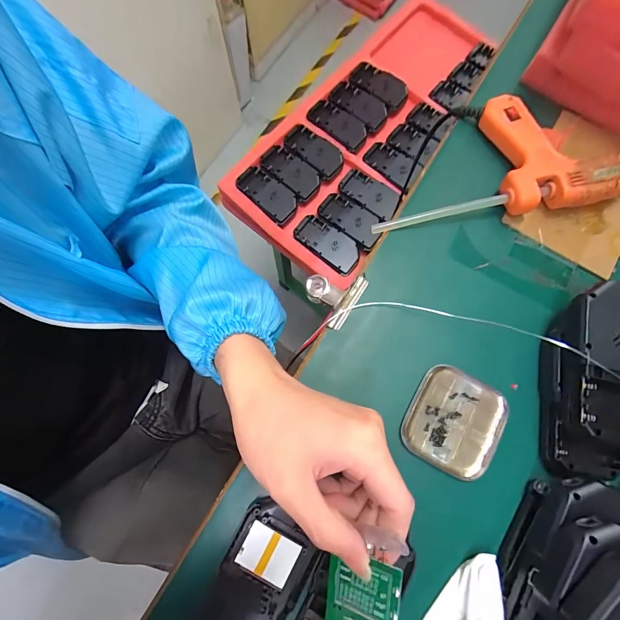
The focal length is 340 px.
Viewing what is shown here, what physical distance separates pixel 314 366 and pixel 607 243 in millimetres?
278

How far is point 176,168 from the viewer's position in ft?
1.078

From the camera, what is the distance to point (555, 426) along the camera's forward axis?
236mm

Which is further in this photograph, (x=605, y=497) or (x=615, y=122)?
(x=615, y=122)

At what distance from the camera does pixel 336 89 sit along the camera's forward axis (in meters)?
0.680

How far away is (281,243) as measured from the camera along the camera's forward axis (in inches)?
22.71

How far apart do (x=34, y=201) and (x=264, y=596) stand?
12.47 inches

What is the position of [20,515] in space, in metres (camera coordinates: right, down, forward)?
(-0.249, 0.179, 0.282)

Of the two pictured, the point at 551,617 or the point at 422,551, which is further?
the point at 422,551

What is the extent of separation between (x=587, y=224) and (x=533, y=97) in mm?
148

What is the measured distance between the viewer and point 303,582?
21.4 cm

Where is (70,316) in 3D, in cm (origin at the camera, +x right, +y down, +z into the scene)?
(-18.5, 0.7, 26.6)

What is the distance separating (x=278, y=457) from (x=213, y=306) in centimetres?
11.8

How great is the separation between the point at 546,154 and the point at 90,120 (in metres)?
0.359

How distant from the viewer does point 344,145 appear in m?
0.627

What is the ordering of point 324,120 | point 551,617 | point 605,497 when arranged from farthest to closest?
point 324,120 > point 605,497 > point 551,617

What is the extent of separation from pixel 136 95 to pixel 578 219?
39.3 cm

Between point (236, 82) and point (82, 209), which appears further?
point (236, 82)

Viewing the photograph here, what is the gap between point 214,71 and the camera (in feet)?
3.516

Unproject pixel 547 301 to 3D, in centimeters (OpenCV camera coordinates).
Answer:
(20.1, -0.5, 28.0)

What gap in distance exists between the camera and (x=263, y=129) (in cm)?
124.8

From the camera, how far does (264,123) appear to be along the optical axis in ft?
4.169

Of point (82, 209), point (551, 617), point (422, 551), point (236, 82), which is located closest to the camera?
point (551, 617)
